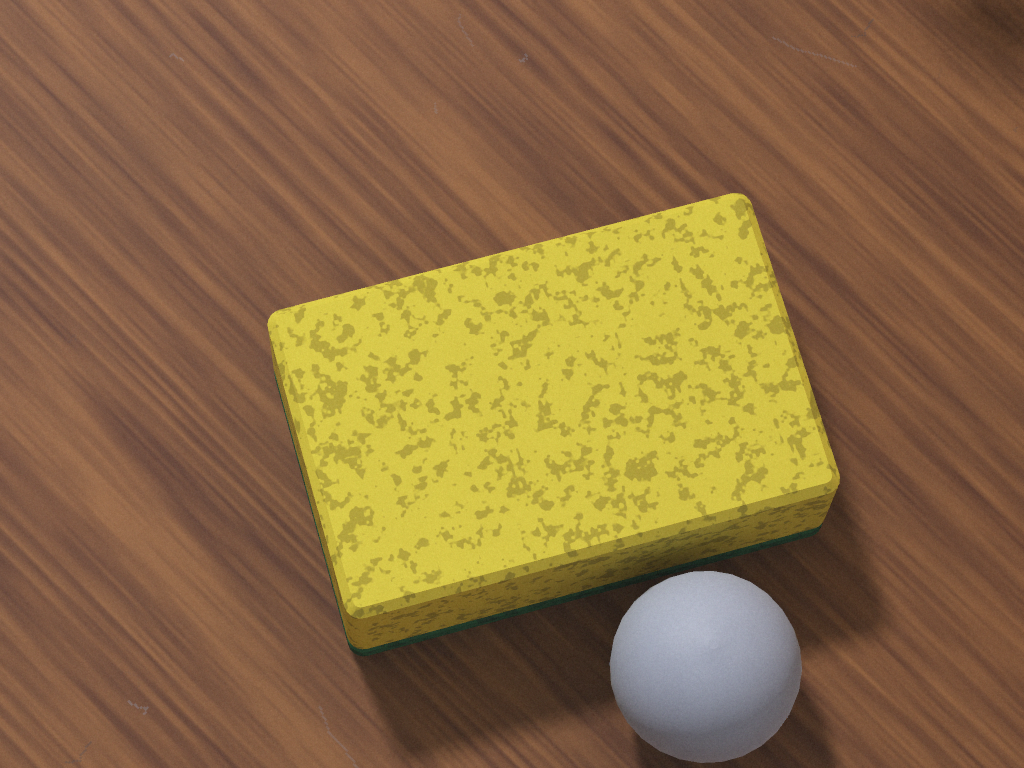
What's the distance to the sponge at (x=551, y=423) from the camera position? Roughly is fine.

74 cm

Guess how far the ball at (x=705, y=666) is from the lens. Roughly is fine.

72 cm

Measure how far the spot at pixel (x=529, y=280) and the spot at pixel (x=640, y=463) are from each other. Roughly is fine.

5 cm

